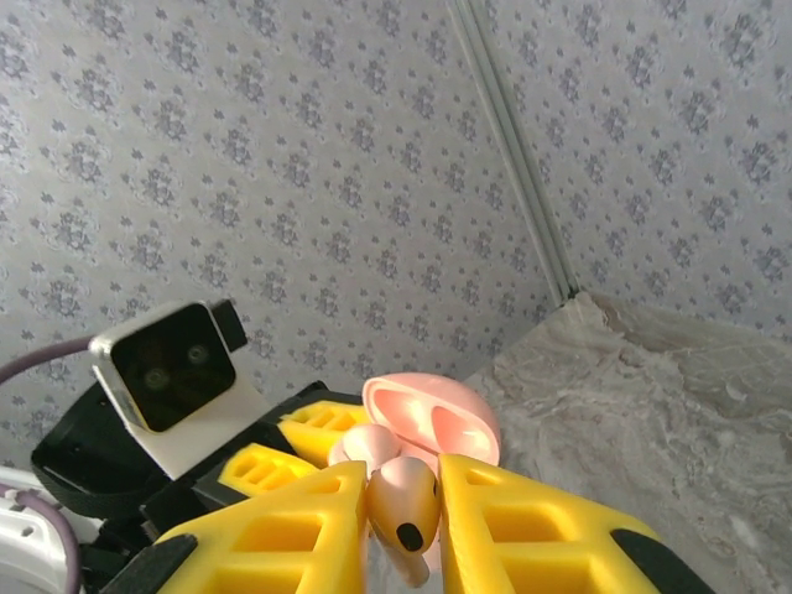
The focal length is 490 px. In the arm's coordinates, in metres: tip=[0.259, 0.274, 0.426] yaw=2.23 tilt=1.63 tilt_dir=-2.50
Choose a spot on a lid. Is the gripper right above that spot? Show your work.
Lid: at (436, 413)
Going straight down, the gripper lands: below the image
Offset right in the image ≈ 0.004 m
Offset up in the image ≈ 0.040 m
Image right, in the arm's axes = (cos(yaw), sin(yaw)) = (cos(2.23), sin(2.23)) = (-0.612, 0.790)
Image up, in the arm's axes = (-sin(yaw), cos(yaw)) = (-0.790, -0.612)
Move = offset right × image right + offset up × image up = 0.004 × (-0.612, 0.790) + 0.040 × (-0.790, -0.612) = (-0.034, -0.021) m
New position = tip + move = (0.259, 0.274) + (-0.034, -0.021) = (0.225, 0.253) m
Length of the move = √((-0.034)² + (-0.021)²) = 0.040 m
Lined up (within 0.02 m)? 0.040 ≥ 0.02, so no
